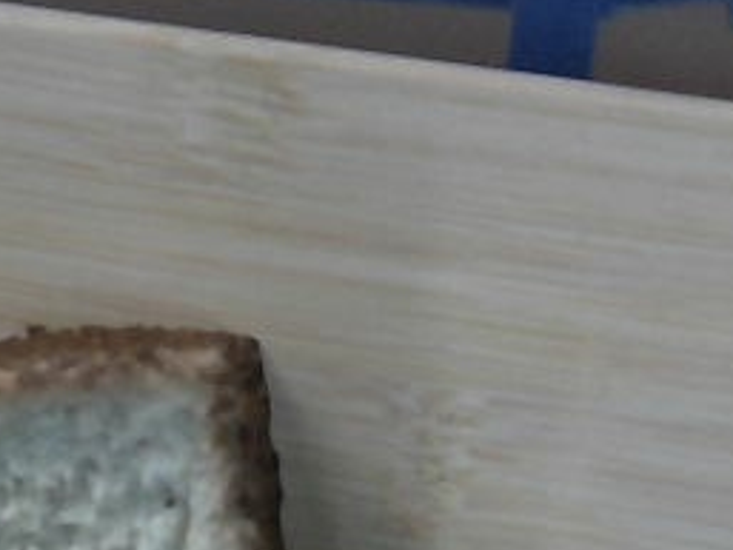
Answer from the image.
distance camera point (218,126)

5.9 inches.

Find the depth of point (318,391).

6.1 inches.

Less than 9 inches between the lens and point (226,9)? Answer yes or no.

Yes.

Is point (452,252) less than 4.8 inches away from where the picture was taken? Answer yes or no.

No.

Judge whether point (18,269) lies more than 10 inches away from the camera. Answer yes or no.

No.

